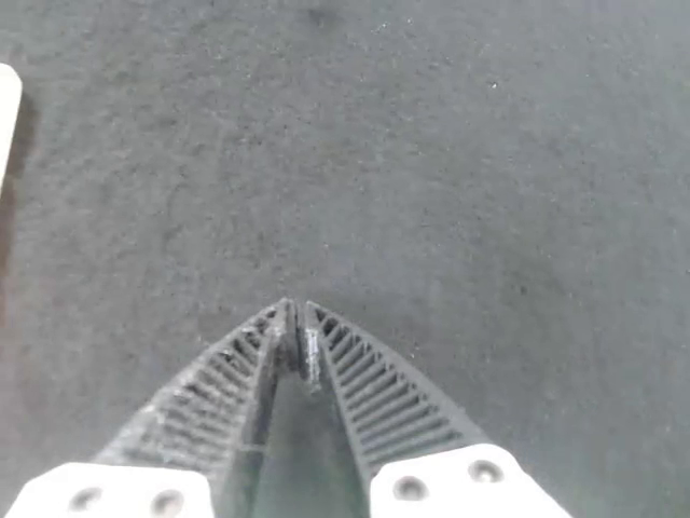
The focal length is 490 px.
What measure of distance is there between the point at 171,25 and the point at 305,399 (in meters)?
0.130

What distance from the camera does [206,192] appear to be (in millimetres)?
151

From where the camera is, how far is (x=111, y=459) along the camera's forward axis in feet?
0.262

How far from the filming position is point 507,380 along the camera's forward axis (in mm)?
154

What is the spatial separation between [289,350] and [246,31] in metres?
0.114

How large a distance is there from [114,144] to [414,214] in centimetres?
9.7

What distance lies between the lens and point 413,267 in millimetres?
158

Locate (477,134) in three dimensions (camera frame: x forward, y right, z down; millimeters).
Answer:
(179, 50, -43)

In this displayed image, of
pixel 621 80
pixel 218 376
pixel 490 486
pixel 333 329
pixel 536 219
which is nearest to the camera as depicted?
pixel 490 486

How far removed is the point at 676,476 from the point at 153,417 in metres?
0.164

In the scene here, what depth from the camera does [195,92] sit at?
0.160 metres

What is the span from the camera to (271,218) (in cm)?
15.3

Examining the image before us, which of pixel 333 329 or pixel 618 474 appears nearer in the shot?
pixel 333 329

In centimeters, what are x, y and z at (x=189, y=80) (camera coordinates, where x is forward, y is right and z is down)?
(16.1, -4.9, -5.6)

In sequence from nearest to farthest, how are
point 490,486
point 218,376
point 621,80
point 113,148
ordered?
point 490,486 < point 218,376 < point 113,148 < point 621,80

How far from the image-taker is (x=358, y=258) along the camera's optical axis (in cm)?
15.5

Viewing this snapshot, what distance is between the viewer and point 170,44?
16.3 centimetres

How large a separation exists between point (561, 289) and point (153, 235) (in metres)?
0.133

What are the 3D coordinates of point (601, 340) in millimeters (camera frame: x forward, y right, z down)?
(165, 88, 30)

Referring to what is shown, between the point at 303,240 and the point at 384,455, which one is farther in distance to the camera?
the point at 303,240

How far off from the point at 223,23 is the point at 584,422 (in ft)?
0.584

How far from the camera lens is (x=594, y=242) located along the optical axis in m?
0.176

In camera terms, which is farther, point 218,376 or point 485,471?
point 218,376
